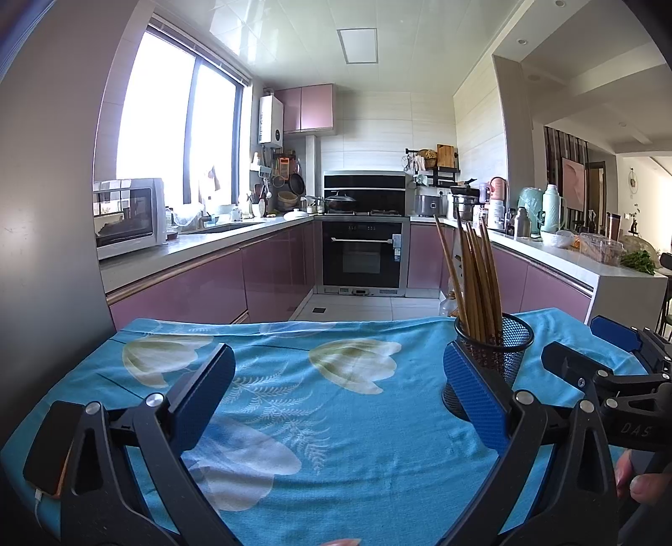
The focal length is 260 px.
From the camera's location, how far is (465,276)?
0.880ft

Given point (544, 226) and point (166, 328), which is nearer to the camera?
point (166, 328)

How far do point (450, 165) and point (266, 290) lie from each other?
2.420 metres

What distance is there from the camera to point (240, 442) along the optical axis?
0.197m

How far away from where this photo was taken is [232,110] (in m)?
2.004

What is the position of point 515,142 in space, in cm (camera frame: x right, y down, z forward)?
(128.1, -93.6, 138.0)

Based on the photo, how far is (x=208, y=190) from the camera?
1.366 metres

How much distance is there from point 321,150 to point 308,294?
1661 millimetres

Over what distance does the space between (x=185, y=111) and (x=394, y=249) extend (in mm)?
2159

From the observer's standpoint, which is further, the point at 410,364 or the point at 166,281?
the point at 166,281

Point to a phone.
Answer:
(48, 445)

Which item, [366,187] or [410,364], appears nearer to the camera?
[410,364]

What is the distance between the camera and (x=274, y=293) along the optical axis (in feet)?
5.160

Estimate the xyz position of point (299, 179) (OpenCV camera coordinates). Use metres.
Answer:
(-0.452, -1.050, 2.837)

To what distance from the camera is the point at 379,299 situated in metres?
2.481

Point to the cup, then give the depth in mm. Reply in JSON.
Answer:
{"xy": [501, 357], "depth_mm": 192}

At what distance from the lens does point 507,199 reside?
59.81 inches

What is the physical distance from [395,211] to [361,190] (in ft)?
1.400

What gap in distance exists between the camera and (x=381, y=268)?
2.487m
